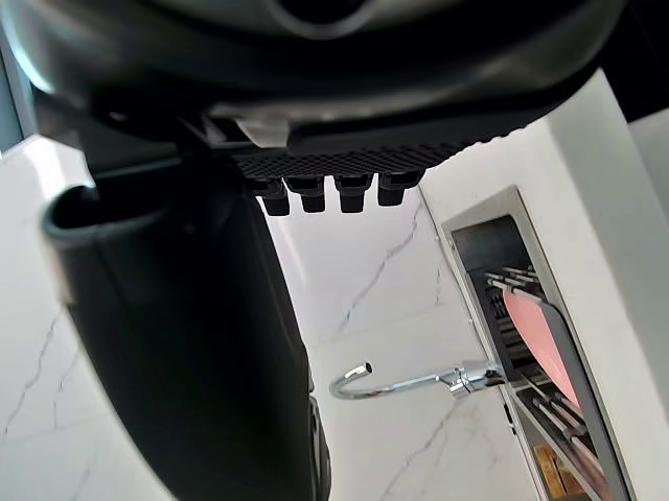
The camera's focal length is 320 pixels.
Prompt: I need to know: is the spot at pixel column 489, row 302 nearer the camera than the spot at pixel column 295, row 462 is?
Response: No.

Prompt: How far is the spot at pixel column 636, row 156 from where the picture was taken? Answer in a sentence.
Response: The depth of the spot at pixel column 636, row 156 is 0.171 m.

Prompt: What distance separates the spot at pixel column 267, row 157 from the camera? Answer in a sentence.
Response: From where the picture was taken, the spot at pixel column 267, row 157 is about 0.067 m away.

